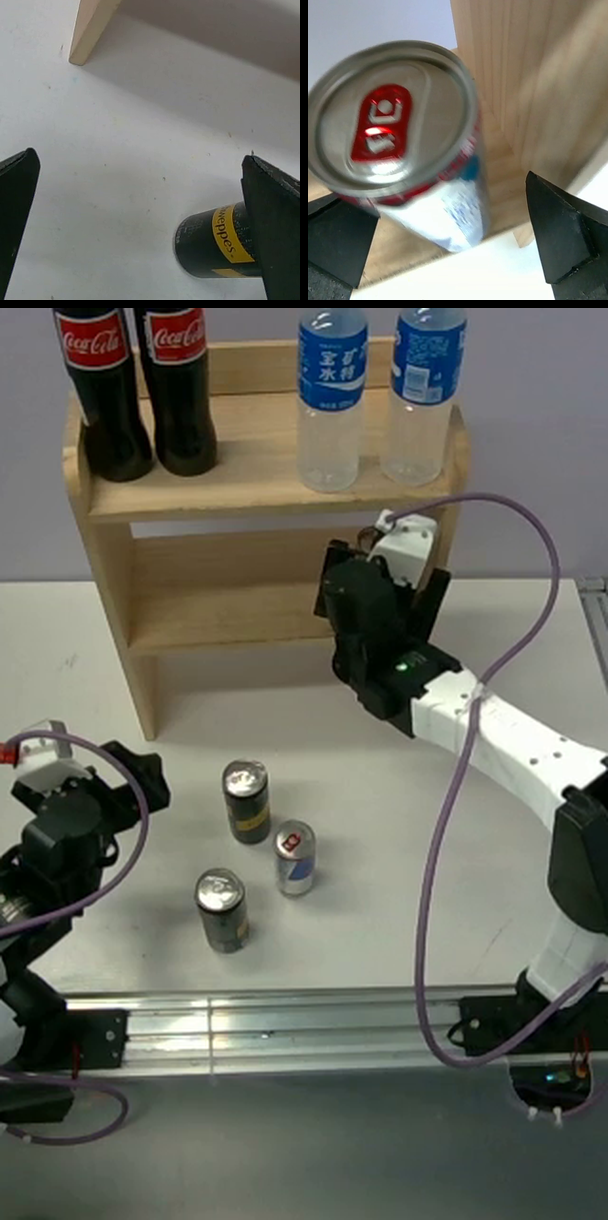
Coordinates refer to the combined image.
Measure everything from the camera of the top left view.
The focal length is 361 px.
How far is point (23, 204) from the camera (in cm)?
13.4
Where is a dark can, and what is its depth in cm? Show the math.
Position in the image: (213, 240)
Endpoints: (205, 212), (222, 277)
Apparent size = √((222 − 205)² + (277 − 212)²) = 67 px
Real size ≈ 5.2 cm
Distance from the camera = focal length × real size ÷ apparent size = 361 × 5.2 ÷ 67 = 28.0 cm
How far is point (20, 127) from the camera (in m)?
0.304
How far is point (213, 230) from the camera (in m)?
0.278
